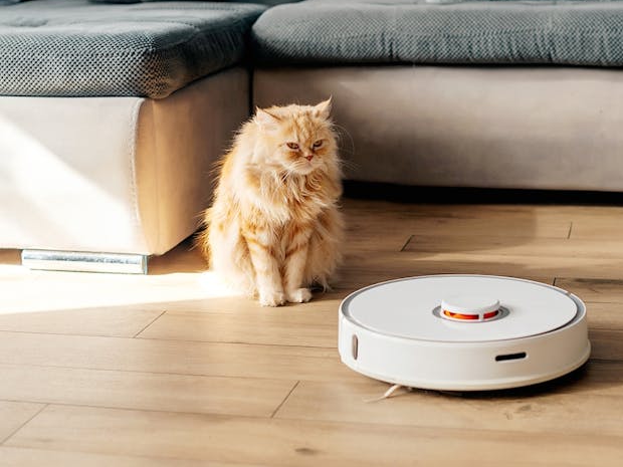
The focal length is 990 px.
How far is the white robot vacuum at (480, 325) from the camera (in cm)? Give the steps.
Opposite edges: (338, 332), (589, 333)
Actual span: about 38.1 cm
Span in pixels = sqrt((589 - 338)^2 + (333 - 332)^2) = 251 px
Depth = focal length * actual span / span in pixels = 990 * 38.1 / 251 = 150.3 cm
